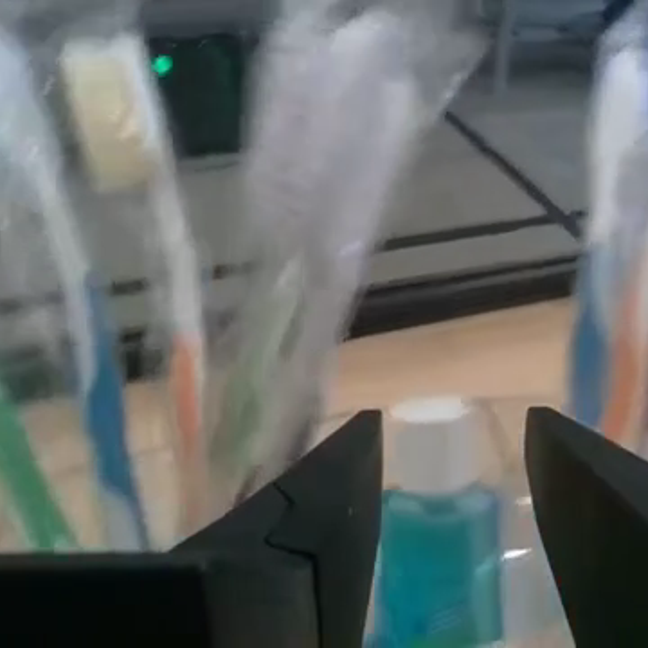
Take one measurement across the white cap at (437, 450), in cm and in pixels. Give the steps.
True span ~ 2.4 cm
Opposite edges: (434, 398), (440, 491)
Span in pixels = sqrt((440 - 434)**2 + (491 - 398)**2) = 93 px
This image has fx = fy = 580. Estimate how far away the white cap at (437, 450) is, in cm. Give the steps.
Distance = focal length * true span / span in pixels = 580 * 2.4 / 93 = 15.0 cm
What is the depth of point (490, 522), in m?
0.153
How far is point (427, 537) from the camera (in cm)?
14.7
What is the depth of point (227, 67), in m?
2.445
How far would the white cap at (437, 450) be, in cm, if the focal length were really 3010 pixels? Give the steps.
Distance = focal length * true span / span in pixels = 3010 * 2.4 / 93 = 77.7 cm
